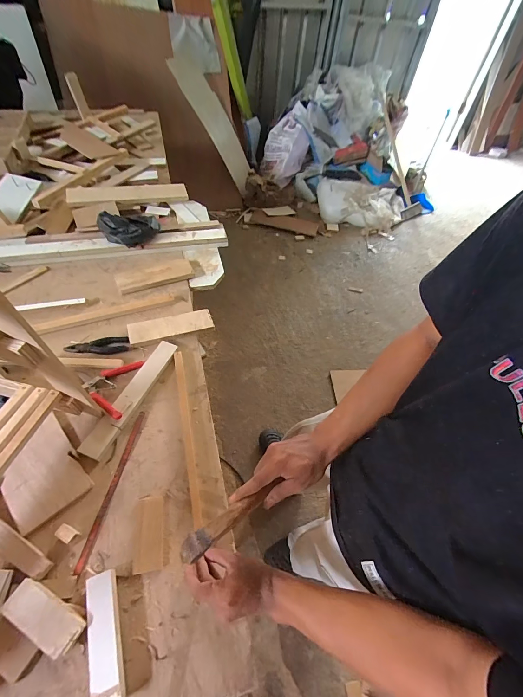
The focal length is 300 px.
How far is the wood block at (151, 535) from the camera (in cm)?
52.2
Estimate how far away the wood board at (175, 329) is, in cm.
79.0
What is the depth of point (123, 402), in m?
0.664
